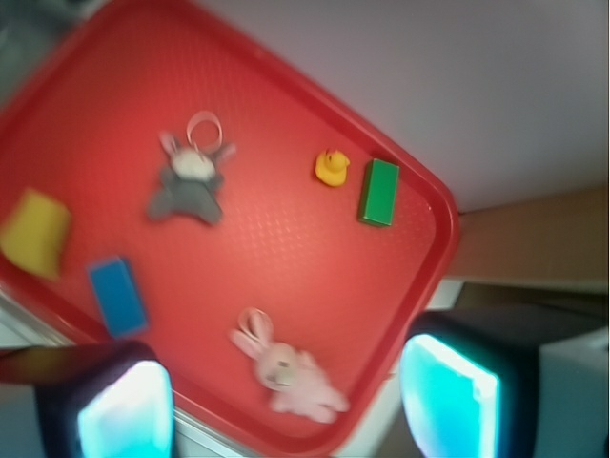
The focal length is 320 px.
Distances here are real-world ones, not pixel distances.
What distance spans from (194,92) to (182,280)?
0.560ft

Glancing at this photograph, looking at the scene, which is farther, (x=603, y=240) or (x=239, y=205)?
(x=239, y=205)

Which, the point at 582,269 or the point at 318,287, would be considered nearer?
the point at 582,269

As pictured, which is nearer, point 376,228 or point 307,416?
point 307,416

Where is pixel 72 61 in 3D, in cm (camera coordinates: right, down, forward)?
(-19.3, -15.4, 26.1)

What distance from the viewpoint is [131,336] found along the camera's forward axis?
0.840 feet

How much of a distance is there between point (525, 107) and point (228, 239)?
0.832 feet

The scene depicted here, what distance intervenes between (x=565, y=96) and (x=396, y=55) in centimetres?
12.2

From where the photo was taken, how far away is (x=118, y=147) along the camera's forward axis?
265 millimetres

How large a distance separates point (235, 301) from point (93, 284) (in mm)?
116

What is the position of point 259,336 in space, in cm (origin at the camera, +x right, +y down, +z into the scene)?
(-2.6, 8.8, 26.8)

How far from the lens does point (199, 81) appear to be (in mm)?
286

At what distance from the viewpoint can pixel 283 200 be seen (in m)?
0.293

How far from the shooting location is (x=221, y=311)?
0.274 m

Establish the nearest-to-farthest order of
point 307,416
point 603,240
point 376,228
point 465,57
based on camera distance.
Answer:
point 603,240
point 465,57
point 307,416
point 376,228

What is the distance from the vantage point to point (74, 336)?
0.244 meters

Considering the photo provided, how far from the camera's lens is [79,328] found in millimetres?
245

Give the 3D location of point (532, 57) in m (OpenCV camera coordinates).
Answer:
(0.156, -0.113, 0.184)

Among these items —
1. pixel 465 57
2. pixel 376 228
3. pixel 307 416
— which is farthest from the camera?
pixel 376 228

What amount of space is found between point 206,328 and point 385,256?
0.182 meters

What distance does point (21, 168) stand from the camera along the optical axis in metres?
0.246

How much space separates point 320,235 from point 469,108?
16.2 centimetres

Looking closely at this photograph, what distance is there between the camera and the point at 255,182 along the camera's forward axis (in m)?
0.289
